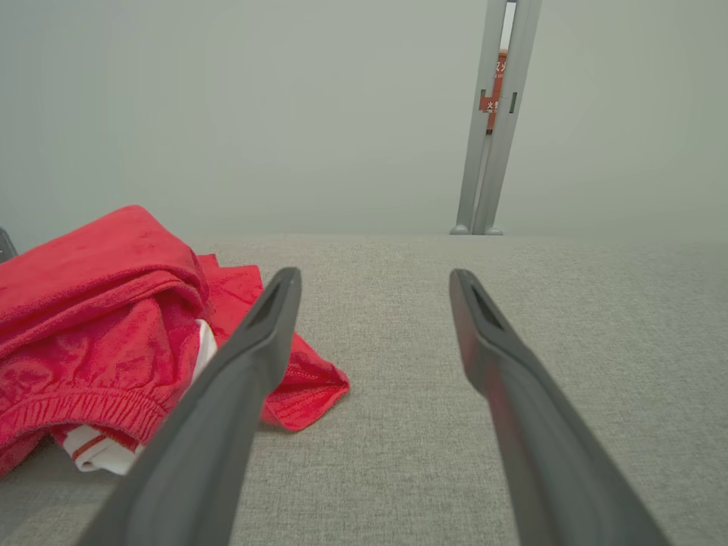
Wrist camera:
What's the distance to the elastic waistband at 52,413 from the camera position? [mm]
156 mm
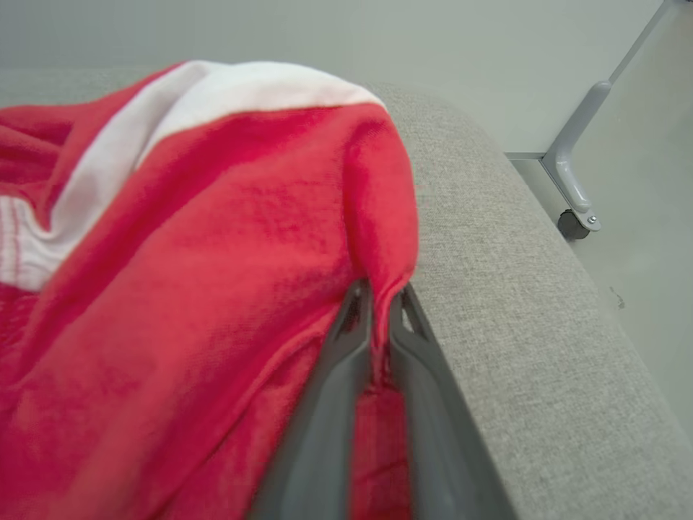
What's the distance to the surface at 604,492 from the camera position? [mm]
114 mm
